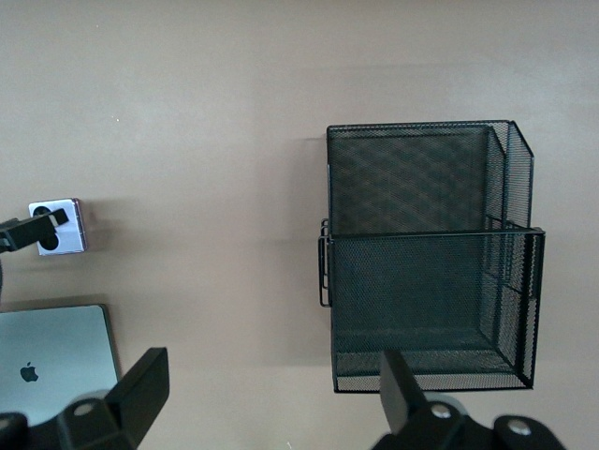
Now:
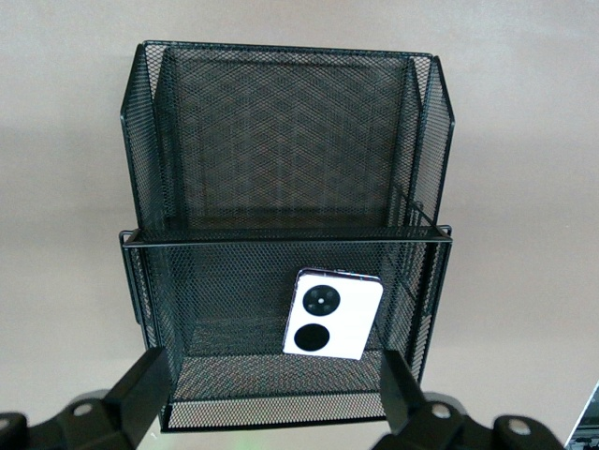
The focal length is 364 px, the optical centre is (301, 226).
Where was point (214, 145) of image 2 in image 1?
[355, 193]
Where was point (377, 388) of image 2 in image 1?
[497, 370]
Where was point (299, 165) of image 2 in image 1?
[414, 204]
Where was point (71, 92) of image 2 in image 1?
[265, 163]
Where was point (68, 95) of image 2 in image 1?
[263, 165]
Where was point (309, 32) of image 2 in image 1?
[418, 115]
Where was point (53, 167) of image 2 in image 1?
[246, 212]
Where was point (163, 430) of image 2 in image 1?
[336, 391]
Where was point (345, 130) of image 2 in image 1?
[447, 178]
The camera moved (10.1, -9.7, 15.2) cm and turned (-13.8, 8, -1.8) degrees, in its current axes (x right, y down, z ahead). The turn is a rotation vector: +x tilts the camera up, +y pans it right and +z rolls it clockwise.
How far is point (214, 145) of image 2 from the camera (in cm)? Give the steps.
In image 1: (355, 193)
Lens distortion: small
Without the rotation = (355, 193) rotated by (13.8, -8, 1.8) degrees = (307, 103)
Parallax in x = 307 - 214 = 93 px
Pixels from centre = 307 - 301 = 6 px
Depth = (focal length * move right - pixels from centre * move ahead) / parallax = (364 * 10.1 - 6 * 15.2) / 93 = (3676.4 - 91.2) / 93 = 3585.2 / 93 = 38.6 cm
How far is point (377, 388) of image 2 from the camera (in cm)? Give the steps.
In image 1: (497, 370)
Lens distortion: small
Without the rotation = (497, 370) rotated by (13.8, -8, 1.8) degrees = (423, 275)
Parallax in y = 275 - 388 = -113 px
Pixels from centre = 275 - 226 = 49 px
Depth = (focal length * move down - pixels from centre * move ahead) / parallax = (364 * (-9.7) - 49 * 15.2) / (-113) = (-3530.8 - 744.8) / (-113) = -4275.6 / (-113) = 37.8 cm
